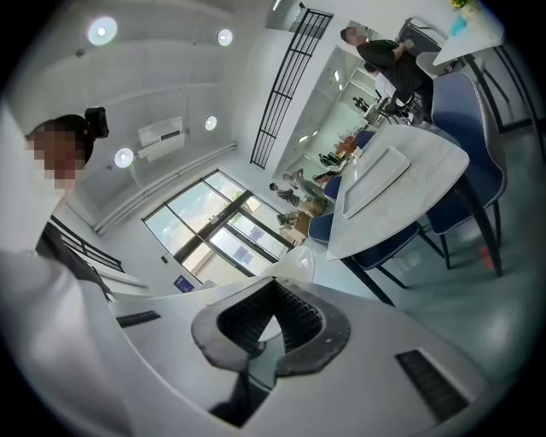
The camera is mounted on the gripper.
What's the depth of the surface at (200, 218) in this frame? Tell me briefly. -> Estimated at 3.63 meters.
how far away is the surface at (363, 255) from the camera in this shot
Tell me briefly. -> Close to 0.63 meters.
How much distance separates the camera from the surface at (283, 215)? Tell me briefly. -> 4.02 meters, roughly.
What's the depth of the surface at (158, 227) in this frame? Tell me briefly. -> The surface at (158, 227) sits about 3.03 meters away.
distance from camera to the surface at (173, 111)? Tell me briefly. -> The depth is 2.51 meters.
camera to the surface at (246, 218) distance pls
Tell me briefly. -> Depth: 4.16 meters.
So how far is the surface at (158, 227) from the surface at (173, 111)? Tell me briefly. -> Approximately 3.40 meters.
